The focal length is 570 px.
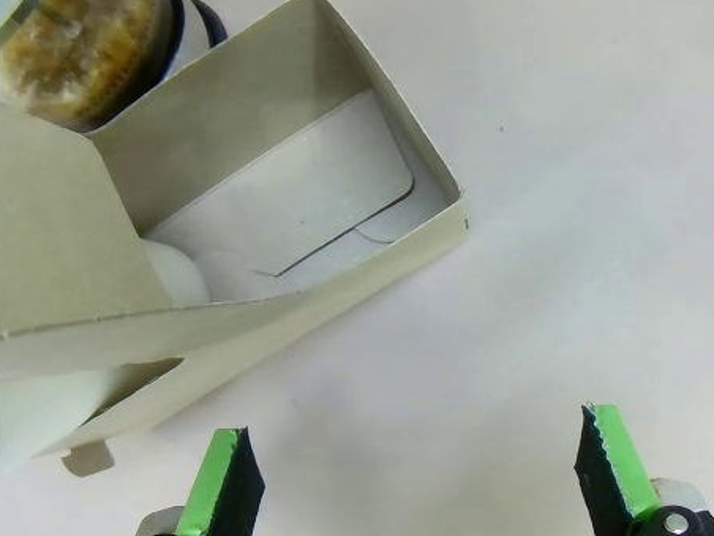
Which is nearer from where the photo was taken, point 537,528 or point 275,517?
point 537,528

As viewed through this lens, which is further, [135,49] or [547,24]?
[547,24]

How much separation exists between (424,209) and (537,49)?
91 mm

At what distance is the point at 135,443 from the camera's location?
0.264 m

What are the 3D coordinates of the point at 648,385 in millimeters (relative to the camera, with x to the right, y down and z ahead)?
(121, 49, 215)

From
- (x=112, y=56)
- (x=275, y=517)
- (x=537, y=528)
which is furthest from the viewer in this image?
(x=275, y=517)

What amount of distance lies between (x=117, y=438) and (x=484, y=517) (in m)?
0.182

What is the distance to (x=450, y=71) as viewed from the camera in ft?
0.808

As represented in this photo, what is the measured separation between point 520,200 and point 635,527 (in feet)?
0.542

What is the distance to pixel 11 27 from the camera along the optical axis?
0.156 m

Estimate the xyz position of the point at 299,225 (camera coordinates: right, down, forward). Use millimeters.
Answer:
(-26, -19, 254)

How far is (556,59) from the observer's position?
0.774 feet

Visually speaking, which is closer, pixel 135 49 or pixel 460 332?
pixel 135 49

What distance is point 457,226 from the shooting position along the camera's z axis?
0.679ft

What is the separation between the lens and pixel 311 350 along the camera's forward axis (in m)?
0.248

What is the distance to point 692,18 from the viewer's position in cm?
22.2

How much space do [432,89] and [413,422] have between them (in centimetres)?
14.7

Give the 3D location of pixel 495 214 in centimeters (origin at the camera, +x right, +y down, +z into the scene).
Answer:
(5.8, -2.3, 23.6)

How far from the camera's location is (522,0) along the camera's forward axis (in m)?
0.242

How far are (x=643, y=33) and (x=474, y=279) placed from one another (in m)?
0.141

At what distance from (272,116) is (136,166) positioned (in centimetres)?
6.1

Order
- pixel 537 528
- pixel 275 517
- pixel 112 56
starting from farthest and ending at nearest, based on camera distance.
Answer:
pixel 275 517
pixel 537 528
pixel 112 56

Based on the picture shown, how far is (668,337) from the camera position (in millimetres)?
214
